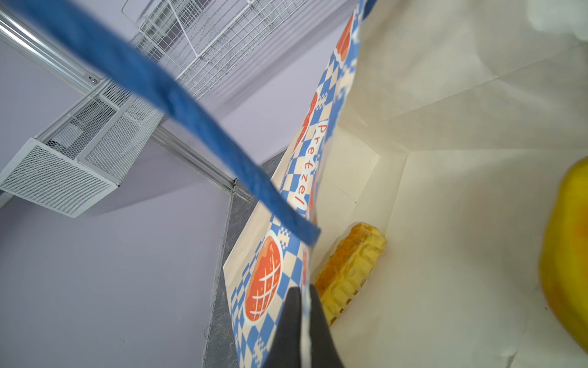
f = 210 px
Please tell me the depth of the spot at (122, 168) as seen from the camera. Measure in centimeters. Digits only. 32.7
Please report the distance between the lens and the spot at (156, 24). Measure in centimeters. Digits only. 39.6
How far into the scene is the spot at (310, 116), counting from the camera? Measure in centimeters. Digits only. 13.1
Give me the direct distance from the spot at (310, 116) to the spot at (164, 251). Measure in centimeters. Digits only. 52.8
